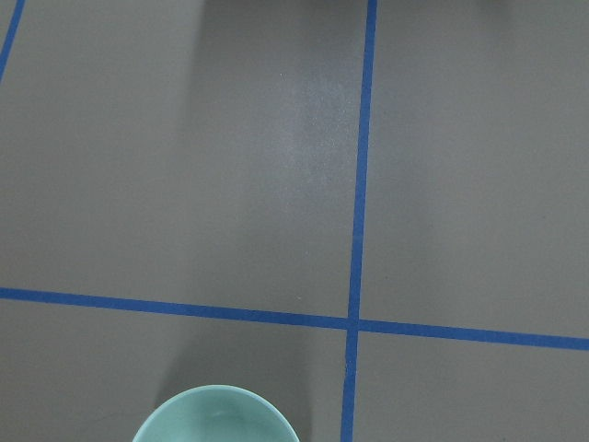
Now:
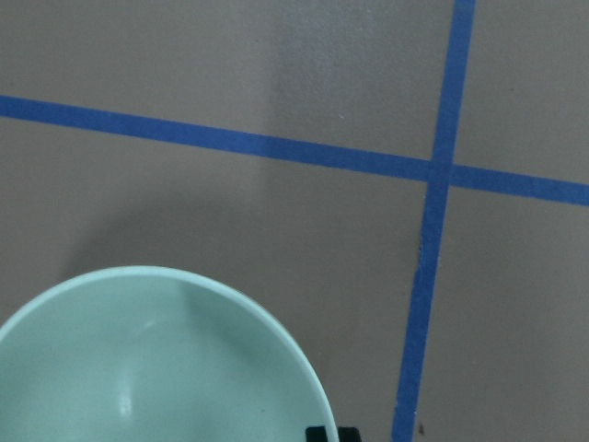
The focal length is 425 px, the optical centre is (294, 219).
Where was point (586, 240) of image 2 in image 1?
[435, 356]
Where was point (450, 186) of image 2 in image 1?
[359, 331]
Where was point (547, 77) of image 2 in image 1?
[403, 270]
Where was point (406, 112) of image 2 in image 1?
[332, 293]
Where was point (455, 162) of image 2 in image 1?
[360, 318]
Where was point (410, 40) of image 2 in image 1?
[331, 256]
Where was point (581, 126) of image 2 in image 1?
[424, 294]
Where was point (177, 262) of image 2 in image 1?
[215, 383]
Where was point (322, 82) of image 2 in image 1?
[287, 280]
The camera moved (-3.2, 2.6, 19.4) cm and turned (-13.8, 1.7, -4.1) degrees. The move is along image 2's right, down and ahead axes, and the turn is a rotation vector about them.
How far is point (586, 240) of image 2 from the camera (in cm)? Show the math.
Same point in image 1: (435, 356)
Lens distortion: small
With the camera's turn undone = (435, 356) rotated by (13.8, -1.7, 4.1) degrees = (409, 257)
Shift in x = 409 - 586 = -177 px
Pixels from centre = 409 - 294 = 115 px
Depth = (focal length · move right - pixels from centre · move ahead) / shift = (425 · (-3.2) - 115 · 19.4) / (-177) = (-1360 - 2231) / (-177) = -3591 / (-177) = 20.3 cm
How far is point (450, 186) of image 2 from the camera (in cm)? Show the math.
Same point in image 1: (359, 331)
Lens distortion: small
With the camera's turn undone = (359, 331) rotated by (13.8, -1.7, 4.1) degrees = (340, 230)
Shift in x = 340 - 450 = -110 px
Pixels from centre = 340 - 294 = 46 px
Depth = (focal length · move right - pixels from centre · move ahead) / shift = (425 · (-3.2) - 46 · 19.4) / (-110) = (-1360 - 892.4) / (-110) = -2252.4 / (-110) = 20.5 cm
